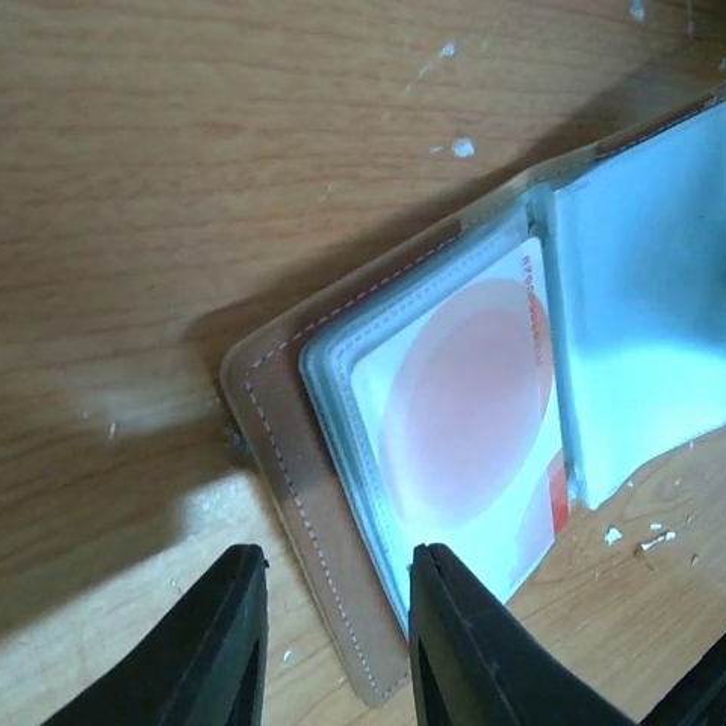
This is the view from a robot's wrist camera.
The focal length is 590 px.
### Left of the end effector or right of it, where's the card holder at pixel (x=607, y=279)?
right

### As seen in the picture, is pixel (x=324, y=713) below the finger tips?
yes

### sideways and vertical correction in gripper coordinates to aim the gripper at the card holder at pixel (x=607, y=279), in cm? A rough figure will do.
6 centimetres to the right and 3 centimetres up

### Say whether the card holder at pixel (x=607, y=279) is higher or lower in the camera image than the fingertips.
higher

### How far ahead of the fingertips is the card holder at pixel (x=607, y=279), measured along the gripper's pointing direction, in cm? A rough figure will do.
approximately 6 centimetres

